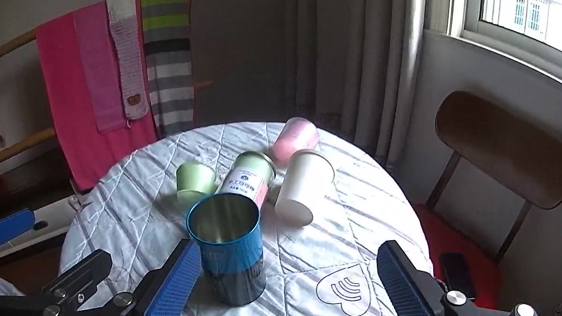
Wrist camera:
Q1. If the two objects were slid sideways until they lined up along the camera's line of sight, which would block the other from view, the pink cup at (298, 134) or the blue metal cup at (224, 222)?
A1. the blue metal cup

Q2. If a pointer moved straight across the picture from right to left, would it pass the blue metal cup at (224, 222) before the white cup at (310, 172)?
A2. no

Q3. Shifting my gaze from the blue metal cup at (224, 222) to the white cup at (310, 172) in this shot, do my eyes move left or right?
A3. right

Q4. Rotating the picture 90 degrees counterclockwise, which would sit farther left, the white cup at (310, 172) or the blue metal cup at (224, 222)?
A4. the white cup

